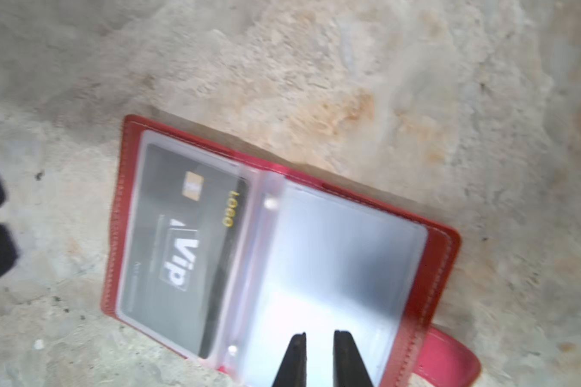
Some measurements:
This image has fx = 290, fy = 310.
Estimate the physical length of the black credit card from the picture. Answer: 3.6 in, roughly.
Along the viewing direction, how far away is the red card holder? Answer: Its depth is about 4.8 in.
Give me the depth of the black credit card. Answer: Roughly 5.6 in.
